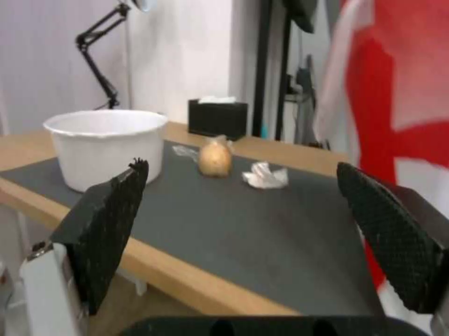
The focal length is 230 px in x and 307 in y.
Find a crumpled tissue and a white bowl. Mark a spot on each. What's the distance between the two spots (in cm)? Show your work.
Crumpled tissue: pixel (265, 176), depth ≈ 48.5 cm
White bowl: pixel (105, 140), depth ≈ 38.0 cm
Offset across the image ≈ 29.1 cm
Depth offset = 48.5 − 38.0 = 10.5 cm
Total distance = √(offset across the image² + depth offset²) = √(29.1² + 10.5²) = 30.9 cm
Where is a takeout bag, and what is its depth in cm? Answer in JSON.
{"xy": [402, 94], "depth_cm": 20.1}
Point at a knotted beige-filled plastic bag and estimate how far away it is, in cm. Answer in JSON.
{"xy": [214, 157], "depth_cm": 51.7}
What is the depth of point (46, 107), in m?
1.159
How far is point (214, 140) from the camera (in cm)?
53.5
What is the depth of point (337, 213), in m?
0.412
